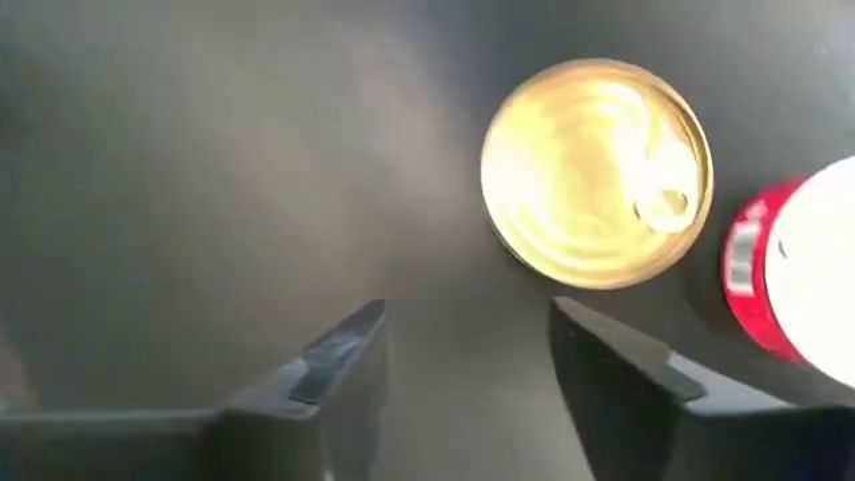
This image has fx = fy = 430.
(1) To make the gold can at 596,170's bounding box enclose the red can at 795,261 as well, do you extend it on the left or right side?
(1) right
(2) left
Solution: 1
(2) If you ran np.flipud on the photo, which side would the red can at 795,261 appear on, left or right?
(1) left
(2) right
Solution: 2
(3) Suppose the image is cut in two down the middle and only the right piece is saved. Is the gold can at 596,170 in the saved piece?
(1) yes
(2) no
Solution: 1
